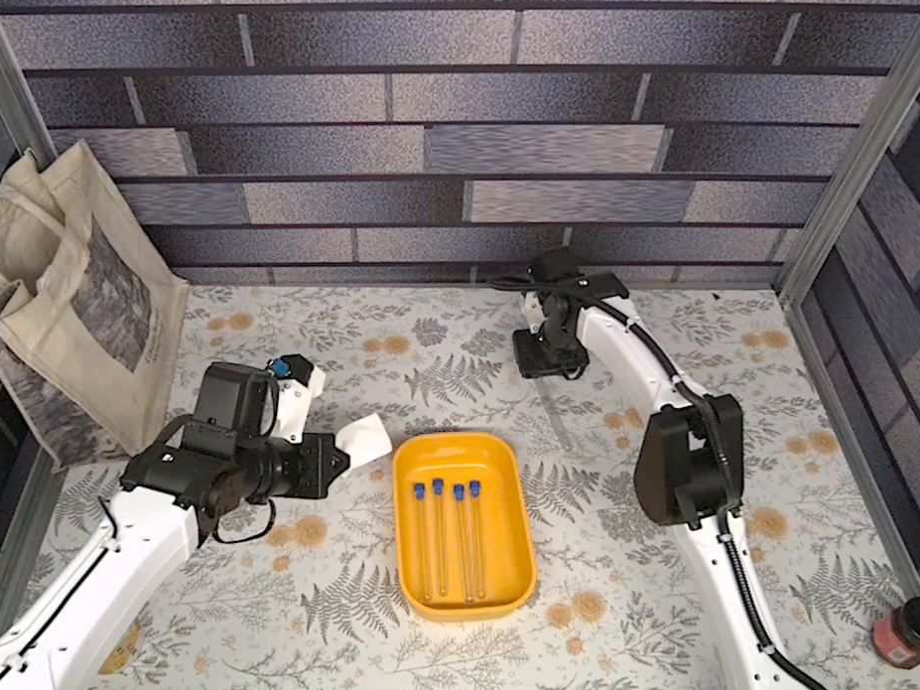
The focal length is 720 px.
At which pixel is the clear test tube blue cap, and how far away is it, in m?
(419, 488), 0.988 m
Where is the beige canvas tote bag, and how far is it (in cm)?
(79, 317), 92.3 cm
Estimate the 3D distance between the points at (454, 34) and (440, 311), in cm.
43.8
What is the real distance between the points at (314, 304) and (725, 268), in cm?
72.1
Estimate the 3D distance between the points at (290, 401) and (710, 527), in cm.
44.2
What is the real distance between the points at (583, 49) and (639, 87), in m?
0.11
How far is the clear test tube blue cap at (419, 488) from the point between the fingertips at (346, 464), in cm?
19.5
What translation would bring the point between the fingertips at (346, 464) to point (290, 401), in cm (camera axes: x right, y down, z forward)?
-5.3, -7.6, -7.3
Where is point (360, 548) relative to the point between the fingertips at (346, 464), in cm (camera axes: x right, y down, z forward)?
0.8, 12.7, 11.3
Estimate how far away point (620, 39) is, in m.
0.95
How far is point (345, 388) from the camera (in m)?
1.11
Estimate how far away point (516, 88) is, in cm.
100.7
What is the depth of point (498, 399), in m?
1.09
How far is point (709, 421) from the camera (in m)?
0.74
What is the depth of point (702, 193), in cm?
113.9
